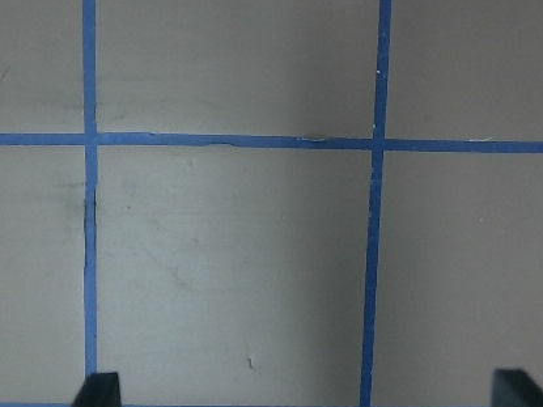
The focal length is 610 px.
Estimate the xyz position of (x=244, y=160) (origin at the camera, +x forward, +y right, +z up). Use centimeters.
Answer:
(50.8, -2.3, 3.6)

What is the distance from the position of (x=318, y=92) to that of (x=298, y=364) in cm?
23.8

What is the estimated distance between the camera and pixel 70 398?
53.7 cm

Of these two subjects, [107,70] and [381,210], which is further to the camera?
[381,210]

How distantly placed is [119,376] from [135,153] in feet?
0.641

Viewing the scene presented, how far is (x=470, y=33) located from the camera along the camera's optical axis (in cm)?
49.9

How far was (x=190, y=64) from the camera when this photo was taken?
19.34 inches

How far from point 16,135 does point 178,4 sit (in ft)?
0.565

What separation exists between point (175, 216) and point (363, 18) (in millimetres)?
227

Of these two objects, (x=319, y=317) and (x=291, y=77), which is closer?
(x=291, y=77)

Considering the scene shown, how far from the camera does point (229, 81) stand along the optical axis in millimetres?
496

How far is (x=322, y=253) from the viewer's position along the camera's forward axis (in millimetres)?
526

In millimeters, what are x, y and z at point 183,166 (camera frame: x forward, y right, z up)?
(506, -74, 31)

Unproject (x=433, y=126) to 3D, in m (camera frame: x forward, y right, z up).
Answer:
(0.511, 0.137, 0.065)

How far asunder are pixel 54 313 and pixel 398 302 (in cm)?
29.7

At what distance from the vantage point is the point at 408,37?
49.7 centimetres

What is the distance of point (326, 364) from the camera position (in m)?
0.544

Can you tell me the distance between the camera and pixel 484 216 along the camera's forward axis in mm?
527

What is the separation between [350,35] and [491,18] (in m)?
0.118

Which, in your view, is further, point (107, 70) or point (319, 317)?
point (319, 317)

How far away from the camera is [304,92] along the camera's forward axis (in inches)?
19.71
